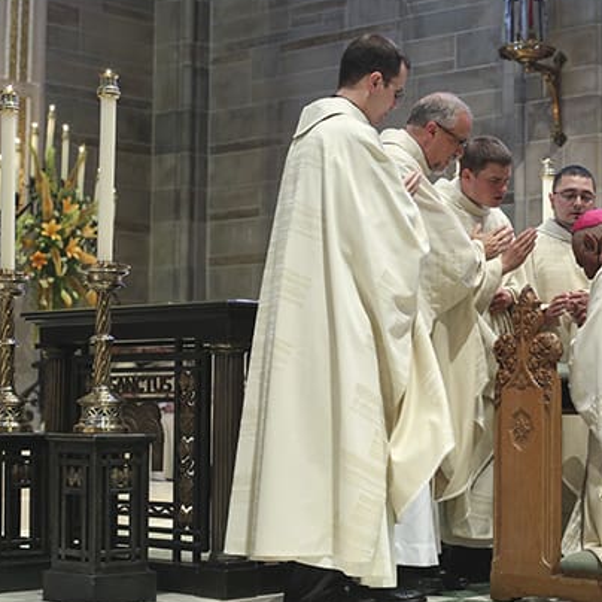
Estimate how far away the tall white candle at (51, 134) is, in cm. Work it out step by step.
Endpoints: (52, 104), (49, 158)
True size ≈ 33.1 cm
Size in the image = √((52 − 49)² + (158 − 104)²) = 54 px
Focal length ≈ 1460 px
Distance from the camera = focal length × true size / size in the image = 1460 × 33.1 / 54 = 894.9 cm
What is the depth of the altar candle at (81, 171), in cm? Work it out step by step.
Endpoints: (82, 144), (79, 197)
True size ≈ 33.3 cm
Size in the image = √((82 − 79)² + (197 − 144)²) = 53 px
Distance from the camera = focal length × true size / size in the image = 1460 × 33.3 / 53 = 917.3 cm
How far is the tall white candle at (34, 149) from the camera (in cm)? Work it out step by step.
Endpoints: (34, 121), (33, 176)
True size ≈ 34.7 cm
Size in the image = √((34 − 33)² + (176 − 121)²) = 55 px
Distance from the camera = focal length × true size / size in the image = 1460 × 34.7 / 55 = 921.1 cm
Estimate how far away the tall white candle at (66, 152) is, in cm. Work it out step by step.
Endpoints: (66, 123), (64, 182)
True size ≈ 36.0 cm
Size in the image = √((66 − 64)² + (182 − 123)²) = 59 px
Distance from the camera = focal length × true size / size in the image = 1460 × 36.0 / 59 = 890.8 cm
